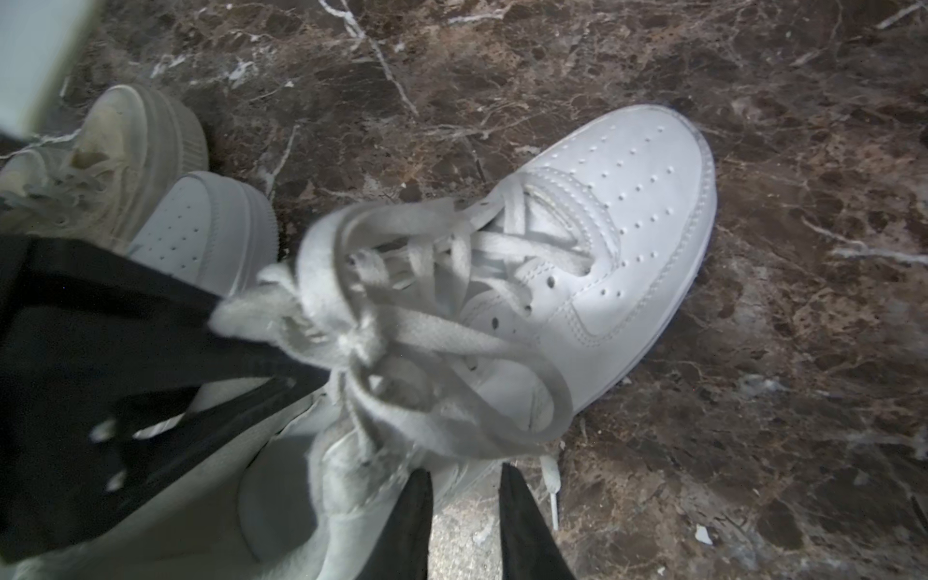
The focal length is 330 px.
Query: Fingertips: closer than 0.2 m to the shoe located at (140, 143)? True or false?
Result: False.
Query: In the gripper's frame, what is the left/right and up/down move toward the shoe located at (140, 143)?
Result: Left 0.236 m, up 0.076 m.
